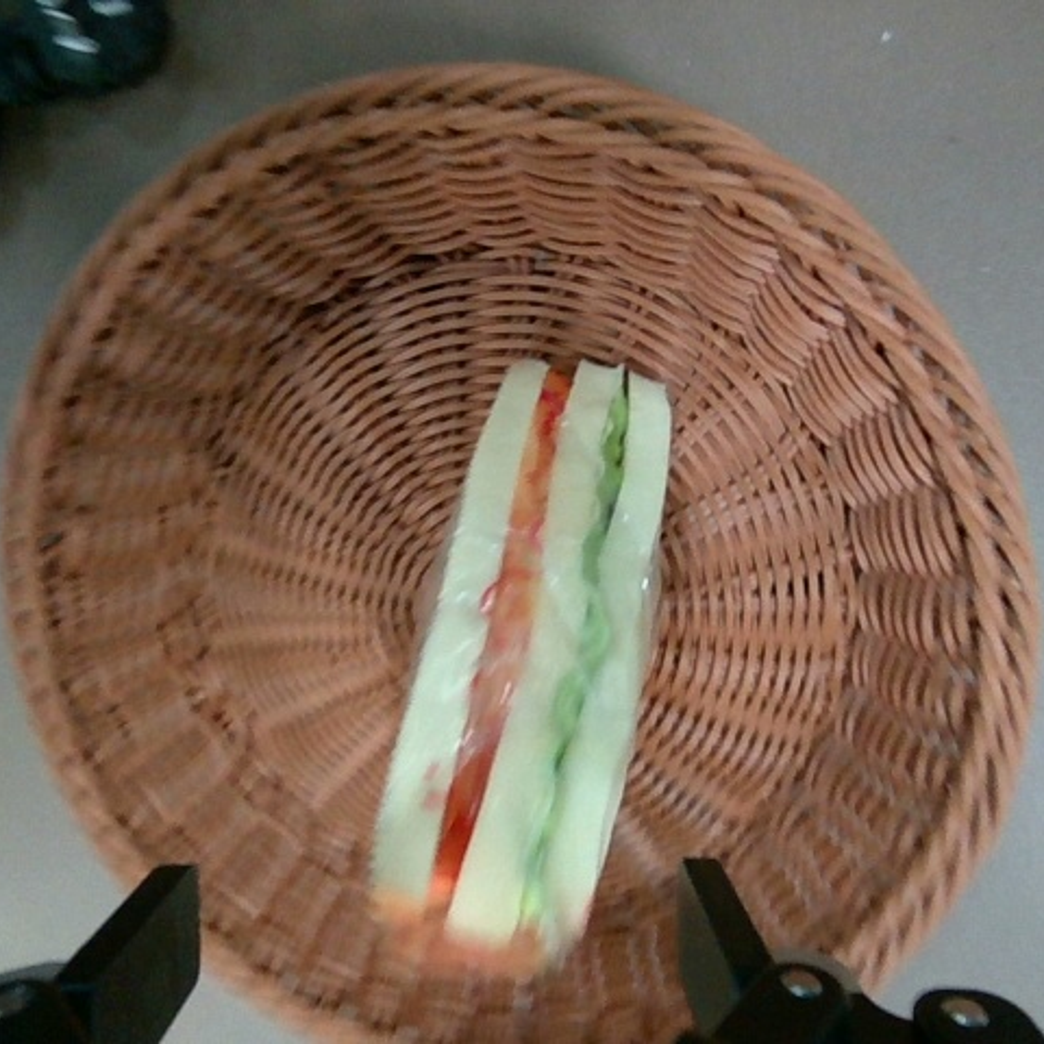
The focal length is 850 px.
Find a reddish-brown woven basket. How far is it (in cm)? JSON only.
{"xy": [222, 501], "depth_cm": 27.6}
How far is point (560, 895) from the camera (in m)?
0.162
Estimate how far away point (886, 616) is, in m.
0.234
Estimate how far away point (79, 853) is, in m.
0.340
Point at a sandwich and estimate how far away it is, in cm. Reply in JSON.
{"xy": [538, 653], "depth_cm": 18.2}
